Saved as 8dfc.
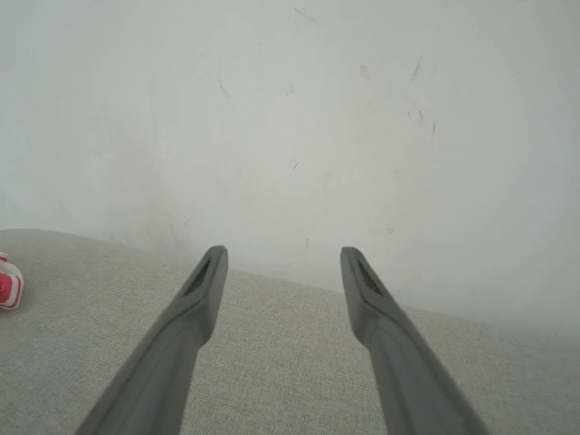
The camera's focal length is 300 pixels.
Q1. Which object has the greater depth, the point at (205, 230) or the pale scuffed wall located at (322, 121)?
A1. The point at (205, 230)

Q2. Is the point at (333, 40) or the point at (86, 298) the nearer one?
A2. The point at (86, 298)

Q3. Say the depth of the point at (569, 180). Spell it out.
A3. Thirty-five centimetres

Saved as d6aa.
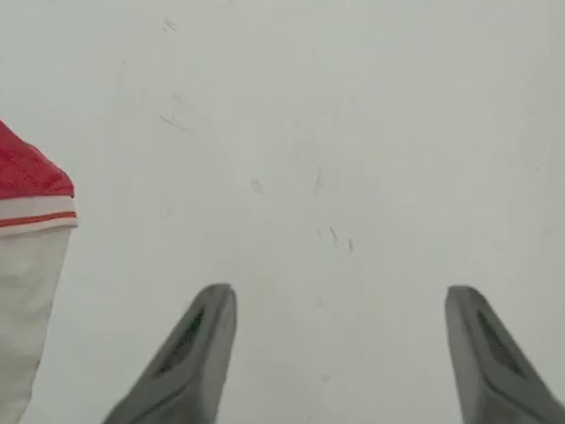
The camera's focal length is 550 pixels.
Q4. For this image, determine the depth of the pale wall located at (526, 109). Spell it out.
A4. Fifty-two centimetres

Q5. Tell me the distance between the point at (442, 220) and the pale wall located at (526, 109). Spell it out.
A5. Thirteen centimetres

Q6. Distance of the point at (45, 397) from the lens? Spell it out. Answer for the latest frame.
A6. Sixty-five centimetres

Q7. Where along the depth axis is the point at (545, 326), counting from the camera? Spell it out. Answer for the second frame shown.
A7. Fifty-four centimetres

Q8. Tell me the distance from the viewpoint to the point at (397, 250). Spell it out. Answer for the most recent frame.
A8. Fifty-six centimetres

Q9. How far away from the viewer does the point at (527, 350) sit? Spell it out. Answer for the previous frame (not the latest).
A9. Twenty-nine centimetres

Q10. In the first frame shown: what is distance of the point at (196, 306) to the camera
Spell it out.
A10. Eight centimetres

